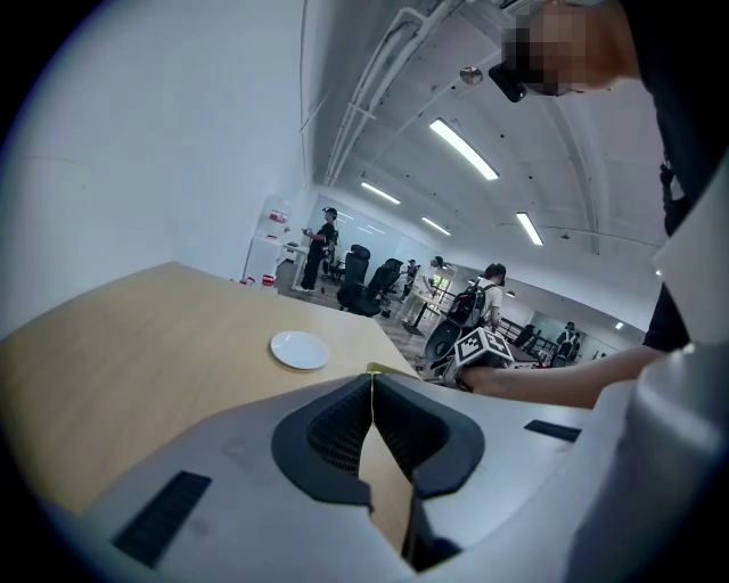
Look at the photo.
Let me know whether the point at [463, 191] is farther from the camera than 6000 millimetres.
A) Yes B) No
B)

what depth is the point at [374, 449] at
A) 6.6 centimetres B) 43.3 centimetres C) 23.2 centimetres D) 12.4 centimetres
C)

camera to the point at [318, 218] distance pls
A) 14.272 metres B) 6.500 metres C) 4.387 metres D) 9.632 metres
C)

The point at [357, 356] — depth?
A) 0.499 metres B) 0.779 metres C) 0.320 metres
A)

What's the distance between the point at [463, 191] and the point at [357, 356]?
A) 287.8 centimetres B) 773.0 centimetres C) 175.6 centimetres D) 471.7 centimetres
D)

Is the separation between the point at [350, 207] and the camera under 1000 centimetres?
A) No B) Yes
B)

